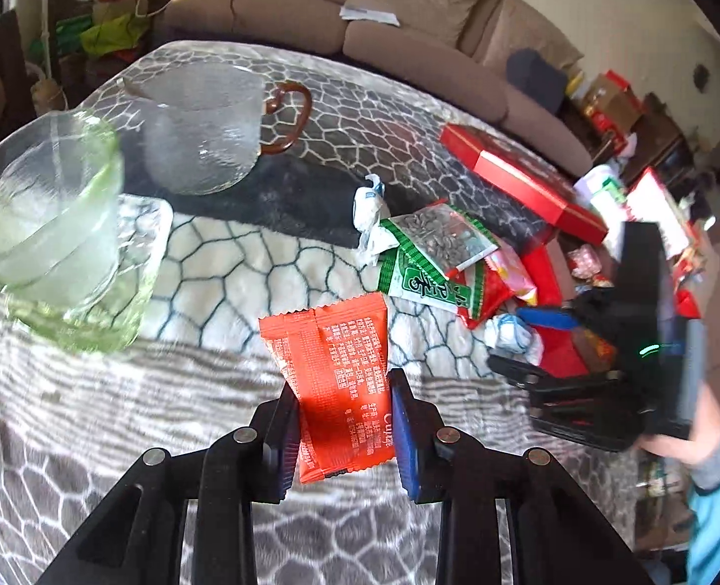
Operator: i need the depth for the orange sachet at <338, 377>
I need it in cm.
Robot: 10.2 cm
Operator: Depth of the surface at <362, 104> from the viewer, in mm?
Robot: 364 mm
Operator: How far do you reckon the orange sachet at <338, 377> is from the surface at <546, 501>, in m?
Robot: 0.076 m
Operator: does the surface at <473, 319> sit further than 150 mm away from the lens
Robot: yes
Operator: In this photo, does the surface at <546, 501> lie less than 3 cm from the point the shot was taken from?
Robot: no
